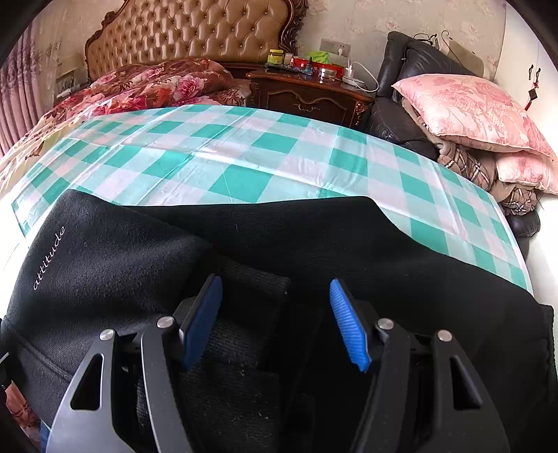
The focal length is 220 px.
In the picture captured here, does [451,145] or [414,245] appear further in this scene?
[451,145]

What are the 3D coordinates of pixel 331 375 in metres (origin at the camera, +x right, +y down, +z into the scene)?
(0.032, 0.088, 0.107)

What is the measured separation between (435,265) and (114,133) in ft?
2.07

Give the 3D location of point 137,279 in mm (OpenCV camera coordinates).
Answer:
(-84, 30, 108)

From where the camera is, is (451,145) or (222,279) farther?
(451,145)

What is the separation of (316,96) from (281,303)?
0.99m

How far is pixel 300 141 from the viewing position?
0.33 meters

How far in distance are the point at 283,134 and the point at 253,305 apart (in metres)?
0.31

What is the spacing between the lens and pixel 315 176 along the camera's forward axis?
26.9 centimetres

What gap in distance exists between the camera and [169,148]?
0.30 metres

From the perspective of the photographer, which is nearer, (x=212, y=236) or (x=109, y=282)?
(x=109, y=282)

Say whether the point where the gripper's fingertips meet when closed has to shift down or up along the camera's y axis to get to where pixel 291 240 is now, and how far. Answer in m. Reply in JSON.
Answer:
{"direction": "up", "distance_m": 0.029}

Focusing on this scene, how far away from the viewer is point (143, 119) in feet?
1.37

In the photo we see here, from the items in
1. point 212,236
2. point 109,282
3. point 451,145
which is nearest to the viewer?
point 109,282

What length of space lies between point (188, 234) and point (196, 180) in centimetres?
13.5

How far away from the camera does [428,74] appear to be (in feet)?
1.86

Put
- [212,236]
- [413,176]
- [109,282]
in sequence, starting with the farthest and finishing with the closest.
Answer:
[413,176], [212,236], [109,282]

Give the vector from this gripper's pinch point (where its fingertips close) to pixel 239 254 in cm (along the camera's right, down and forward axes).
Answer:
(-2.8, -1.9, 2.1)

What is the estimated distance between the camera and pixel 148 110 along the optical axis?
471mm

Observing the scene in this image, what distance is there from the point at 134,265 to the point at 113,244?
3.3 cm

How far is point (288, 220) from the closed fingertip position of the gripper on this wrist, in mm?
56

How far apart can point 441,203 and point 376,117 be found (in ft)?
1.73

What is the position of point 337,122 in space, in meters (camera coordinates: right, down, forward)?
(0.279, -0.508, 0.906)

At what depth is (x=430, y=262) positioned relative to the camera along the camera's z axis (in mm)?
155

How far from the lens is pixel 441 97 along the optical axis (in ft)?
1.44

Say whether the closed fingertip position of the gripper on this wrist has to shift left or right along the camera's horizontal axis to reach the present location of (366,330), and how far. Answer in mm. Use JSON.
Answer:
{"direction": "right", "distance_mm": 32}

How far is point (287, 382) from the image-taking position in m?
0.10
